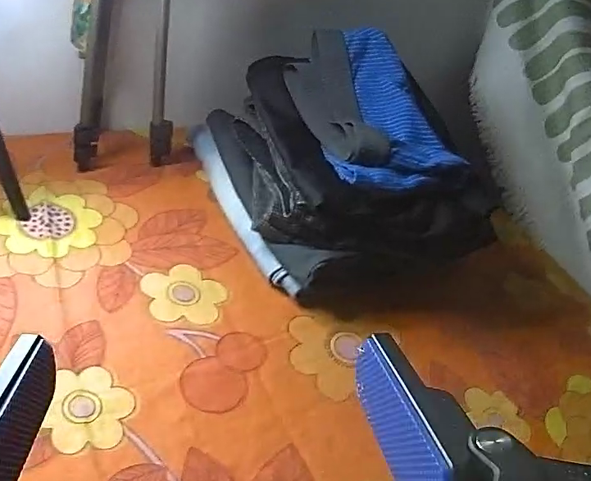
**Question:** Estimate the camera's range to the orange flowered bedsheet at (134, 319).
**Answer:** approximately 340 mm

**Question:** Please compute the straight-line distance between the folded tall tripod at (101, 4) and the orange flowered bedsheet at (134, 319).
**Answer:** approximately 310 mm

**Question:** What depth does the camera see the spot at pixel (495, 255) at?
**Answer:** approximately 556 mm

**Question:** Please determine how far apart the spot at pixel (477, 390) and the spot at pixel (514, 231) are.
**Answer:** approximately 341 mm

